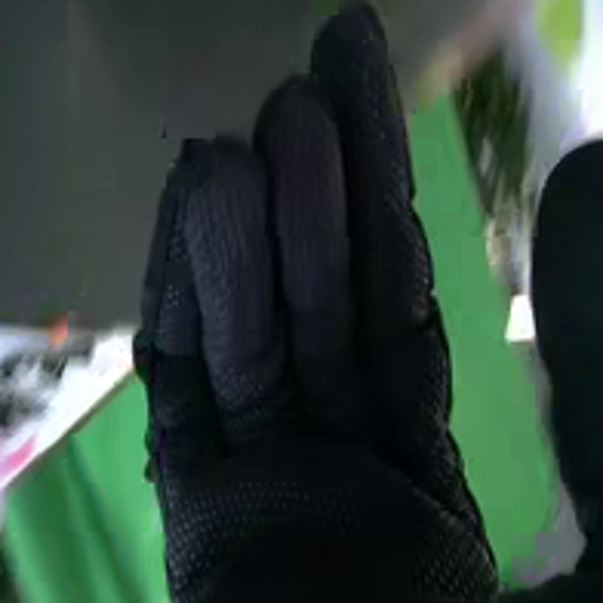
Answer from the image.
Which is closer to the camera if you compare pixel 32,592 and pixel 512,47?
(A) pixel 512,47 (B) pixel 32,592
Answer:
(B) pixel 32,592
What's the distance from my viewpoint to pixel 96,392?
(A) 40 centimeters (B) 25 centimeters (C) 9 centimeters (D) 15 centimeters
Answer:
(A) 40 centimeters
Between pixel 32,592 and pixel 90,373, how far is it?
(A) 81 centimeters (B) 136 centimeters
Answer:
(B) 136 centimeters
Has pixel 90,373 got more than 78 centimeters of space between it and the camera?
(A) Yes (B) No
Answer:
(B) No
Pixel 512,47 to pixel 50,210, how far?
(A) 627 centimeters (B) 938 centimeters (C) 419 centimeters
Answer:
(C) 419 centimeters
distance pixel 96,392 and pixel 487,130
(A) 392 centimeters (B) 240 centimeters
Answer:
(A) 392 centimeters
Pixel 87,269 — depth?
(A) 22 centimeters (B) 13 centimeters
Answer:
(A) 22 centimeters
